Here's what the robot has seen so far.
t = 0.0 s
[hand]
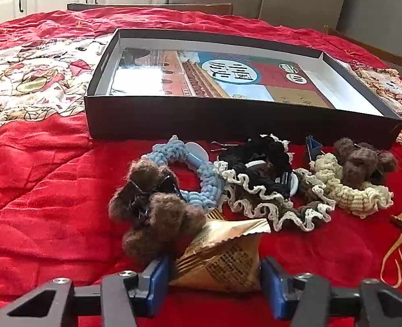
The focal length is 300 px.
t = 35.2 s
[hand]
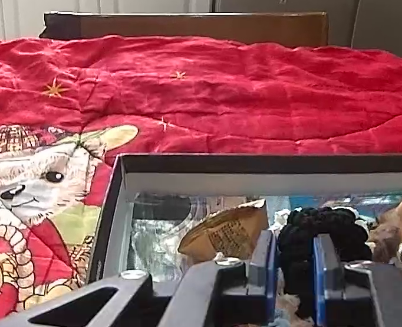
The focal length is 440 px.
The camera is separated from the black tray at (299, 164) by 29 cm.
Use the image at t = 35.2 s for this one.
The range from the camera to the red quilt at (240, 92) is 43 cm.
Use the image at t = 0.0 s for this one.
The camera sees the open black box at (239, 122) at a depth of 25 cm.
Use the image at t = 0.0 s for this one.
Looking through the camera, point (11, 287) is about 14 cm away.
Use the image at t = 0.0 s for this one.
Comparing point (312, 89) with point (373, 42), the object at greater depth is point (373, 42).
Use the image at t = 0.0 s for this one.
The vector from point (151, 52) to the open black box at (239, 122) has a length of 21 cm.
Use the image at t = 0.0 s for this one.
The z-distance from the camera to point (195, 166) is 22 cm.
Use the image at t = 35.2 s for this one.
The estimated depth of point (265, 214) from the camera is 23 cm.
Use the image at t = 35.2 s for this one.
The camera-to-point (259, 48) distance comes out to 53 cm.
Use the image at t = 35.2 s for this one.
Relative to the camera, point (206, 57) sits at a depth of 50 cm.
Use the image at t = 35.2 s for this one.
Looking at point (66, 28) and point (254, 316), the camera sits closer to point (254, 316).
